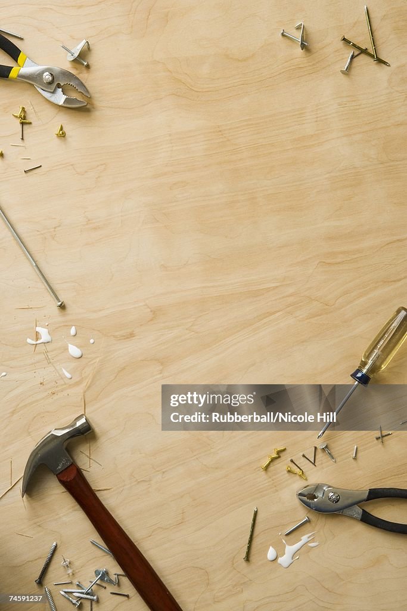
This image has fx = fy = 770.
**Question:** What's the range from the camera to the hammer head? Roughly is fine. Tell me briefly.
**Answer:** Its depth is about 914 mm.

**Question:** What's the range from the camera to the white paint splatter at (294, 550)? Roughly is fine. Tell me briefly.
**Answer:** Its depth is about 927 mm.

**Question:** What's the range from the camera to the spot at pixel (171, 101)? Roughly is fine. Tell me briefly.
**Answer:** Its depth is about 946 mm.

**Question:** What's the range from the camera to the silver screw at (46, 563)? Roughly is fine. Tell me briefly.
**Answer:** Its depth is about 928 mm.

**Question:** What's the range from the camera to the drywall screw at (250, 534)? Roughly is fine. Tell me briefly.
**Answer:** Its depth is about 927 mm.

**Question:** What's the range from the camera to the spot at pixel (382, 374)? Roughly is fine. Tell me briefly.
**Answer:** Its depth is about 944 mm.

